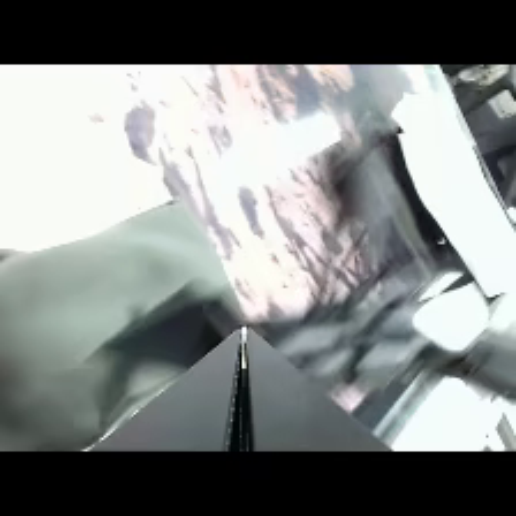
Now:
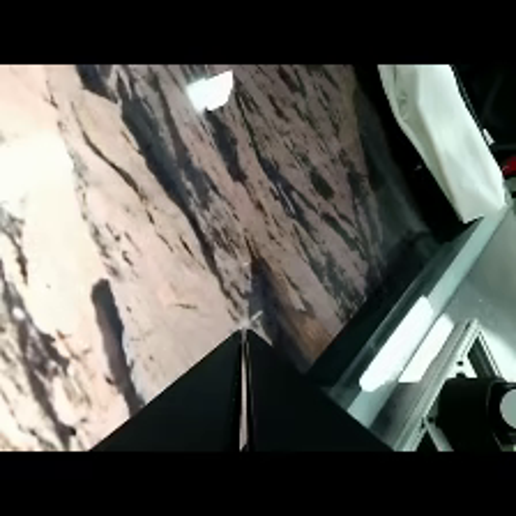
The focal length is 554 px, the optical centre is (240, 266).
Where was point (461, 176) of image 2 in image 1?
[483, 249]
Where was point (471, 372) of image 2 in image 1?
[494, 444]
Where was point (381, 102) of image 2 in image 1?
[405, 178]
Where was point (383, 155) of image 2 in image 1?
[406, 227]
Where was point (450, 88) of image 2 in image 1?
[471, 168]
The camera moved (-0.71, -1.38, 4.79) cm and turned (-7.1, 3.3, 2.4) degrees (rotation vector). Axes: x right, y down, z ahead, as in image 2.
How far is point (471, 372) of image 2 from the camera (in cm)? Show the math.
Same point in image 1: (494, 444)
Lens distortion: small
Corrected for the turn = (494, 444) rotated by (7.1, -3.3, -2.4) degrees = (455, 358)
Shift in x = 455 - 471 = -16 px
Pixels from centre = 455 - 240 = 215 px
Depth = (focal length * move right - pixels from centre * move ahead) / shift = (554 * (-0.71) - 215 * 4.79) / (-16) = (-393.34 - 1029.85) / (-16) = -1423.19 / (-16) = 88.9 cm
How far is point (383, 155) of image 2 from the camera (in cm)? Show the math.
Same point in image 1: (406, 227)
Lens distortion: small
Corrected for the turn = (406, 227) rotated by (7.1, -3.3, -2.4) degrees = (371, 152)
Shift in x = 371 - 383 = -12 px
Pixels from centre = 371 - 240 = 131 px
Depth = (focal length * move right - pixels from centre * move ahead) / shift = (554 * (-0.71) - 131 * 4.79) / (-12) = (-393.34 - 627.49) / (-12) = -1020.83 / (-12) = 85.1 cm
